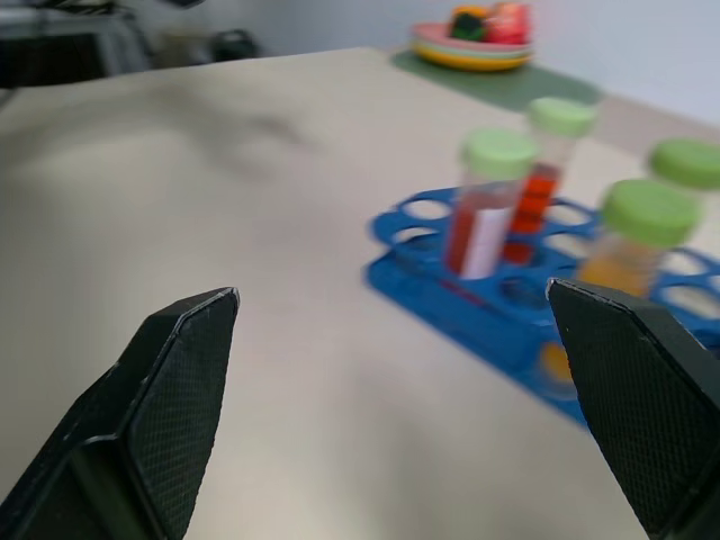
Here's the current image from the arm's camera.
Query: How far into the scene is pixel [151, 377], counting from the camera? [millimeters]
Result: Around 62 mm.
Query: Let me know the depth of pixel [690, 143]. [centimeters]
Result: 22.3 cm.
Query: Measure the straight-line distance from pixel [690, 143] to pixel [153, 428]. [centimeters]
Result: About 27.0 cm.
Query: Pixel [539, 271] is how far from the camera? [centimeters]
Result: Looks like 27.3 cm.
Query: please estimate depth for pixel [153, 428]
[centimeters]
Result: About 6.1 cm.
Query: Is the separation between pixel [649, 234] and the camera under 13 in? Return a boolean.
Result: True
